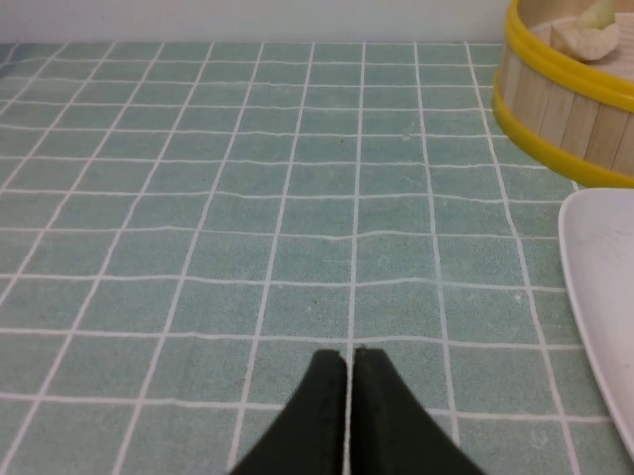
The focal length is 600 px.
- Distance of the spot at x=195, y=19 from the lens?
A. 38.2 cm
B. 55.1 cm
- B
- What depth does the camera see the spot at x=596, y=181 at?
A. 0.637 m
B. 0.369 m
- B
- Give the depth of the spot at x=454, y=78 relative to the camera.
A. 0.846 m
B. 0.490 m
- B
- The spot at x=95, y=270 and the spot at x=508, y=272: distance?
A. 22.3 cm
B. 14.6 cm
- A
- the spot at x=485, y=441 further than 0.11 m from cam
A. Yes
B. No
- A
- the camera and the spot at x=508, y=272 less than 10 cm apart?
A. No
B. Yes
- A
